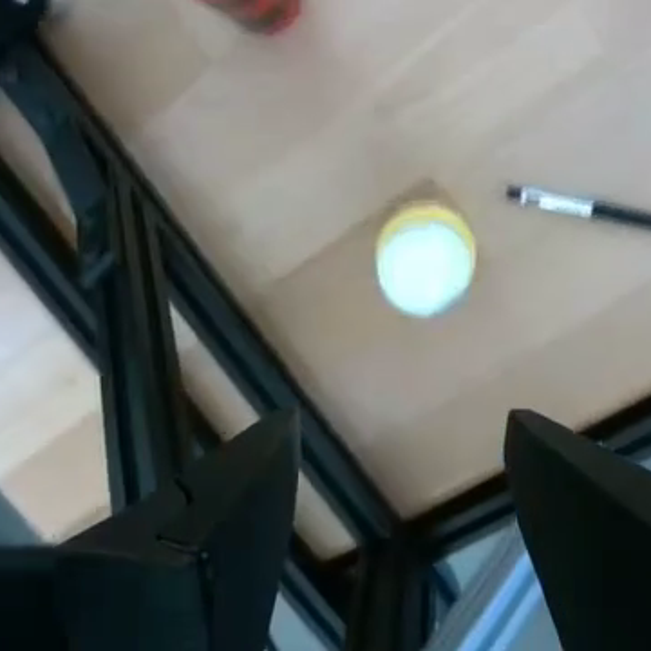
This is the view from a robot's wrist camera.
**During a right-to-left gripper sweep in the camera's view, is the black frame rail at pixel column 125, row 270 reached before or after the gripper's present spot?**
after

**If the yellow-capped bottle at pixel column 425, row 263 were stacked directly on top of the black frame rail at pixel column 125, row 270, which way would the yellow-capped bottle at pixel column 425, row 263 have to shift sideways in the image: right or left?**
left

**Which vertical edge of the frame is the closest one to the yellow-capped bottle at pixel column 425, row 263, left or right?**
right

